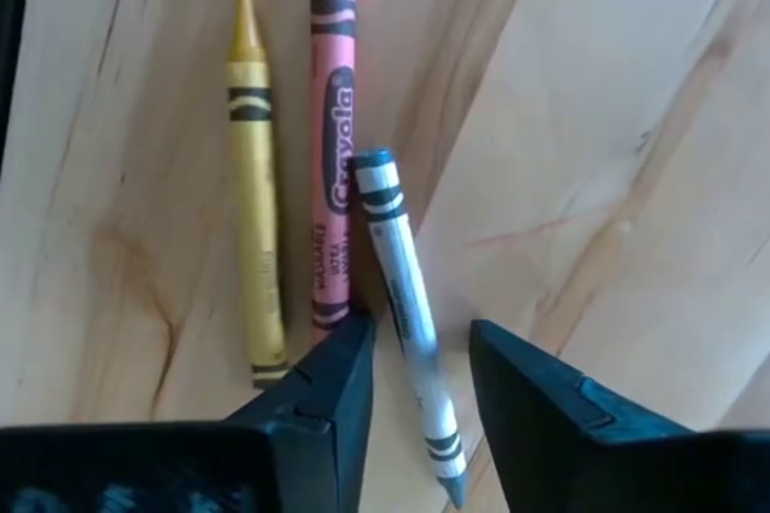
Query: Which way and how far, horizontally and vertically, to line the fingers up with the grey crayon near 405,305?
Result: Left: 0.7 cm, then up: 1.4 cm.
Query: Determine the vertical component, in the gripper camera image, of the pink crayon near 332,170's offset from the gripper's pointing line.
Result: Up: 4.1 cm.
Query: From the wrist cam's point of view, where is the yellow crayon near 254,200 relative to the gripper's aim, horizontally and vertically?
Result: Left: 3.5 cm, then up: 3.5 cm.
